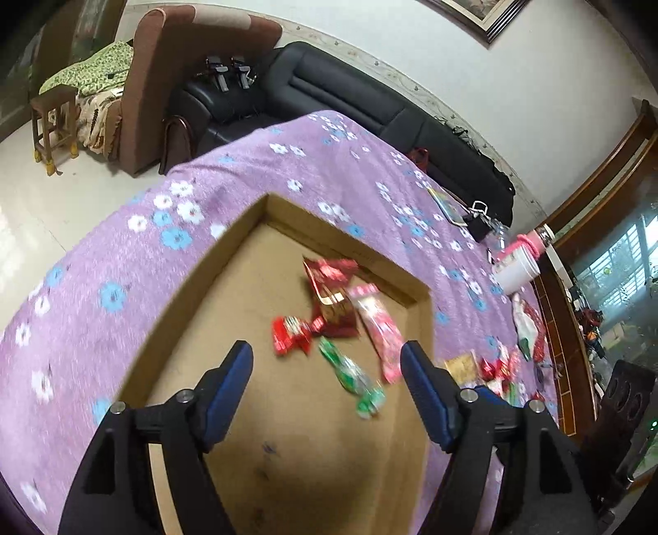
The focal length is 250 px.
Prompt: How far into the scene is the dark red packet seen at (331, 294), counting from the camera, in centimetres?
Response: Around 20.5 cm.

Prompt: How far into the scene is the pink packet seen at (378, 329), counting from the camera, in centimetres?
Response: Around 22.1 cm.

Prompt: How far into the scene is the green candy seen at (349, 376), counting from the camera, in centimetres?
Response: Around 18.6 cm.

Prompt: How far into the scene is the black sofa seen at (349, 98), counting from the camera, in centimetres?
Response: Around 115.7 cm.

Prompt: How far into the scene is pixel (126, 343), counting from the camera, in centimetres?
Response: Around 12.6 cm.

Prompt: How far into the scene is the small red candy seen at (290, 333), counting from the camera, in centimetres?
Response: Around 18.1 cm.

